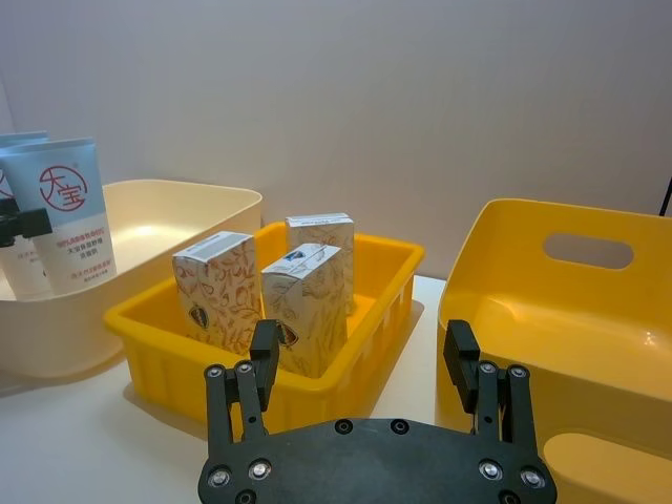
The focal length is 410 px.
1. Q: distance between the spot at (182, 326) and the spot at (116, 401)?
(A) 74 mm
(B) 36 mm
(A)
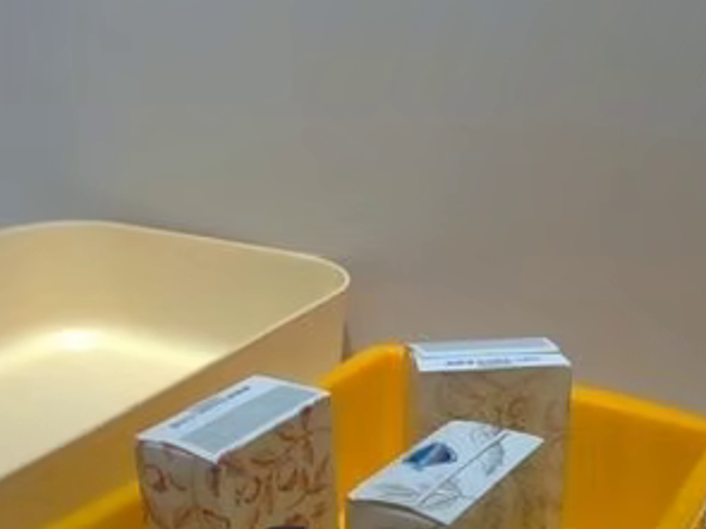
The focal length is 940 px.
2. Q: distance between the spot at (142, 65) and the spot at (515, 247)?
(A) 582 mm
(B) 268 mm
(B)
